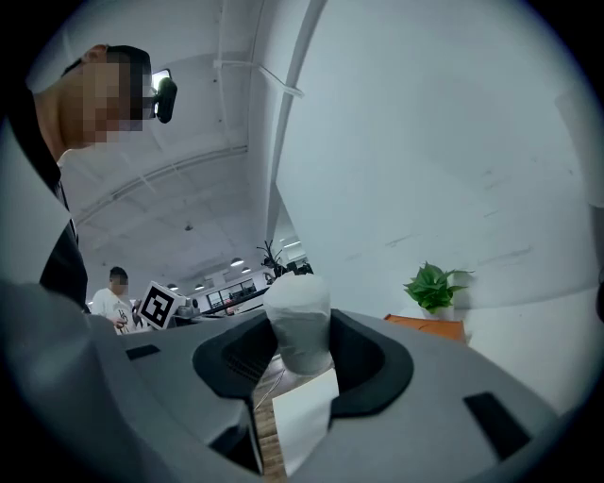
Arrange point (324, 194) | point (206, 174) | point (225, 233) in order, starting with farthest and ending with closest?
point (225, 233)
point (206, 174)
point (324, 194)

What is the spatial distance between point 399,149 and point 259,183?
224.0cm

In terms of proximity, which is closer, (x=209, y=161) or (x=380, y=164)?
(x=380, y=164)

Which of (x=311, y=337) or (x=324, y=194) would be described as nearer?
(x=311, y=337)

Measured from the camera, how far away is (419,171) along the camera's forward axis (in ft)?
1.07

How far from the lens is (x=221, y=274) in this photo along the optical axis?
16.877 feet

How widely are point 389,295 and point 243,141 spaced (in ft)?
9.31

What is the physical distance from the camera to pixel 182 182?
2245 mm

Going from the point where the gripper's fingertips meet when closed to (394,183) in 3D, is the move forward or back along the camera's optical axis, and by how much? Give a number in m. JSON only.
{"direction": "forward", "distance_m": 0.311}

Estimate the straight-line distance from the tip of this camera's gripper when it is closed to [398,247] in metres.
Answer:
0.53

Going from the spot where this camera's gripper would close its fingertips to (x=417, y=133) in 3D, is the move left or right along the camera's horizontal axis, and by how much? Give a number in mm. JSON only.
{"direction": "right", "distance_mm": 333}

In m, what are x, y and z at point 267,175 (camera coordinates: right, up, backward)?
(-0.439, 0.776, -1.598)

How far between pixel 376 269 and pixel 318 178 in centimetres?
60.7

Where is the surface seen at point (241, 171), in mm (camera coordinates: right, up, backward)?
(-1372, 1508, -2777)

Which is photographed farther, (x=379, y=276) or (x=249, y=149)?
(x=249, y=149)

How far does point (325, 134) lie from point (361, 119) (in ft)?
0.82

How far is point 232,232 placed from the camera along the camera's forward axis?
4.77 meters

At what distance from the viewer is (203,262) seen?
5177 mm

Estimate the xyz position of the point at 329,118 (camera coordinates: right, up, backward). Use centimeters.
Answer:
(12.4, 58.6, -55.3)

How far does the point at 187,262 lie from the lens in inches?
188.73

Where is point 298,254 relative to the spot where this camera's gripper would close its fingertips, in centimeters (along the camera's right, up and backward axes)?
(-20.2, -50.8, -549.1)

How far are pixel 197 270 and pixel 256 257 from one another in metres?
2.65

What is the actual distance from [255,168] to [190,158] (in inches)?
46.35

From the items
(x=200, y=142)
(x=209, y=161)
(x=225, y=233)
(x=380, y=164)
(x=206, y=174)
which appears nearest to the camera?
(x=380, y=164)

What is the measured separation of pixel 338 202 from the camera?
73.7cm

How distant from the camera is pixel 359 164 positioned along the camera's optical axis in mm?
526

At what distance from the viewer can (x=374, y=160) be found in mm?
456
